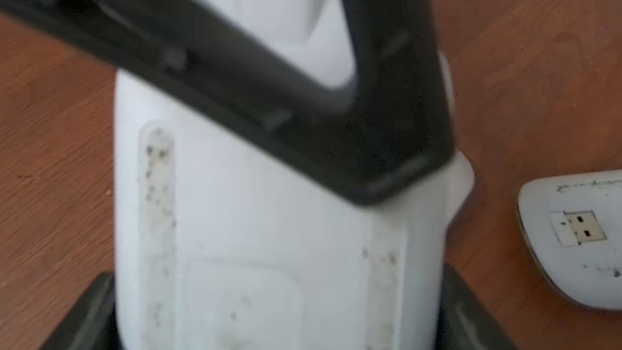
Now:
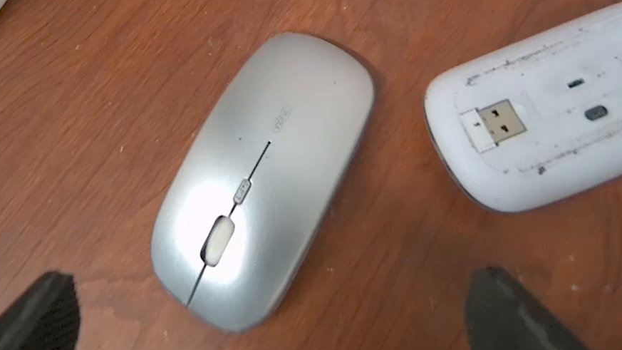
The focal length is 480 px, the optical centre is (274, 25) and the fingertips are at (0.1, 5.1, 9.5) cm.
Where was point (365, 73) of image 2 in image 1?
[468, 166]
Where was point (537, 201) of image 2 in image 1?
[611, 303]
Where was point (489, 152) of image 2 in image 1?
[572, 248]
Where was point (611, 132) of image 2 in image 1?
out of view
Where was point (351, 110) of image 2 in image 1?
[453, 192]
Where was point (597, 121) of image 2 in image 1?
out of view
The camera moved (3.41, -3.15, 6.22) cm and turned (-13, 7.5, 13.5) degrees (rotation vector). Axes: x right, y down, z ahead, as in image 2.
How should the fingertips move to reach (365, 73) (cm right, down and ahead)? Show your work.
Match in image 1: (468, 166)
Lens distortion: small, but non-square pixels can throw off triangulation
Estimated depth ≈ 19.9 cm
Right of the camera = (x − centre x) × depth / focal length = (365 − 274) × 19.9 / 480 = 3.8 cm
Down from the camera = (y − centre y) × depth / focal length = (73 − 25) × 19.9 / 480 = 2.0 cm
Offset = (right, down, depth) − fingertips = (3.8, 2.0, 19.9) − (0.1, 5.1, 9.5) = (3.7, -3.1, 10.4) cm
Between the fingers? no
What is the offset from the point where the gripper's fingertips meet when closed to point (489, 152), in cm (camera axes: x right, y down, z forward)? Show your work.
Match in image 1: (572, 248)
Lens distortion: small, but non-square pixels can throw off triangulation
Estimated depth ≈ 17.0 cm
Right of the camera ≈ 7.7 cm
Down from the camera ≈ 4.2 cm
Offset = (right, down, depth) − fingertips = (7.7, 4.2, 17.0) − (0.1, 5.1, 9.5) = (7.6, -0.9, 7.5) cm
Between the fingers? no
